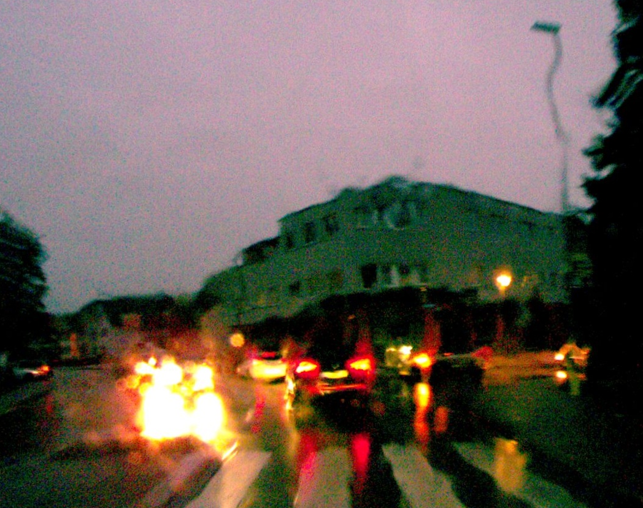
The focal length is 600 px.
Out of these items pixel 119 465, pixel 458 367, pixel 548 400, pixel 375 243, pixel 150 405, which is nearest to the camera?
pixel 119 465

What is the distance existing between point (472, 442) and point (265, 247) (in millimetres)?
43223

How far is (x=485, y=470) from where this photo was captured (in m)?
6.62

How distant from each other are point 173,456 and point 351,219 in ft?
92.7

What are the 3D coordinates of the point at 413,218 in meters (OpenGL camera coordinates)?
(5.45, 2.05, -34.74)

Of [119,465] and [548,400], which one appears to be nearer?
[119,465]

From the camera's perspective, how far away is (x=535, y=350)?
33339 millimetres

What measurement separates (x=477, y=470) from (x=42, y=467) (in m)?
5.77

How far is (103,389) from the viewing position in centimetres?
936

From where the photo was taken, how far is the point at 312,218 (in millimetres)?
40235

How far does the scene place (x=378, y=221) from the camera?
35.0 m

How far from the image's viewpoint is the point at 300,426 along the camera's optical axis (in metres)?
13.1

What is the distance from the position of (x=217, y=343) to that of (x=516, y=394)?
5431 centimetres

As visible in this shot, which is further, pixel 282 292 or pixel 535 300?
pixel 282 292

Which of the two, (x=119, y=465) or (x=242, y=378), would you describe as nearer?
(x=119, y=465)

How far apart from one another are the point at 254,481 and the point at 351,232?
2934 centimetres

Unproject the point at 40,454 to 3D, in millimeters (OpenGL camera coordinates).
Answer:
(-3805, -2788, -8933)

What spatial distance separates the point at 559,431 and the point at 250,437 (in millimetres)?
4936

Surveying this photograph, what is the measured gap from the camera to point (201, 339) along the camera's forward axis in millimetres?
64338

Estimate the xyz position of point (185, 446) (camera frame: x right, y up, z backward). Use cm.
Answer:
(-191, -277, -891)

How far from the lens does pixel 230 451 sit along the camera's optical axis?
859cm

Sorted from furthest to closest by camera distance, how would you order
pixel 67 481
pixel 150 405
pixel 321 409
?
pixel 321 409, pixel 150 405, pixel 67 481

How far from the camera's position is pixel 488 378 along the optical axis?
3344 centimetres
